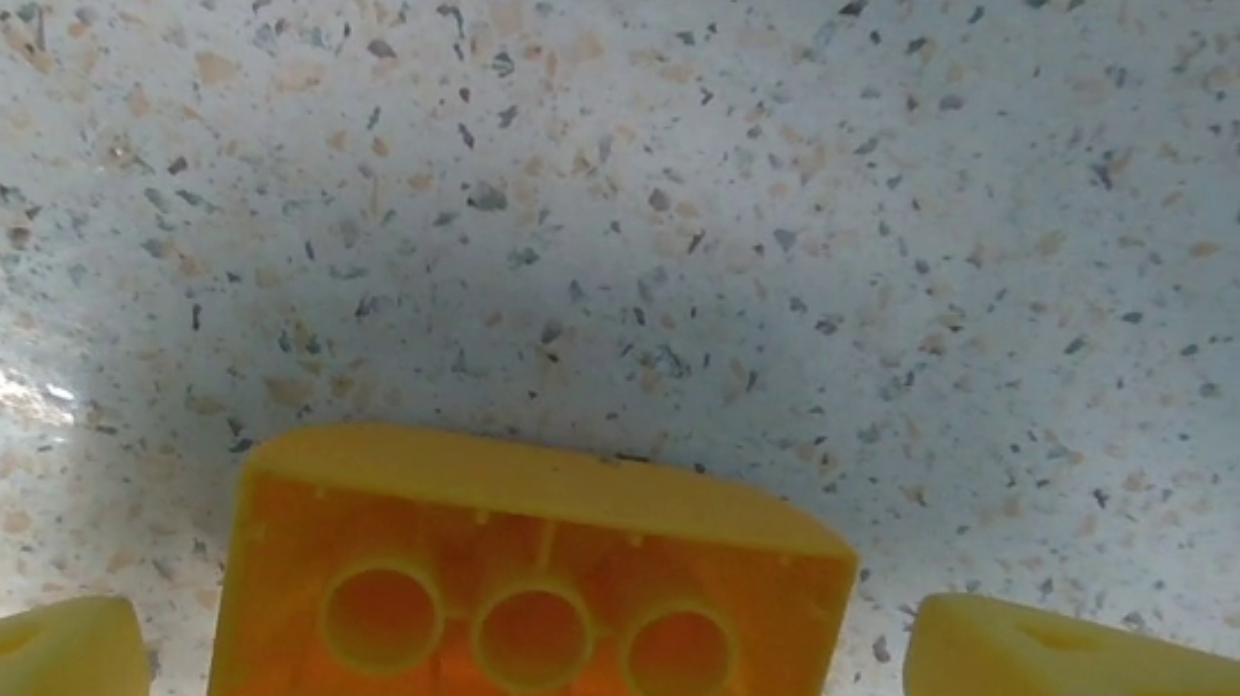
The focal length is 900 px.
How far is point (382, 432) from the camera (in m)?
0.11
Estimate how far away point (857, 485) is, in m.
0.12
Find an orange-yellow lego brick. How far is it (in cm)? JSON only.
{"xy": [531, 632], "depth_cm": 9.6}
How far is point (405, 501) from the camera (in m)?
0.09
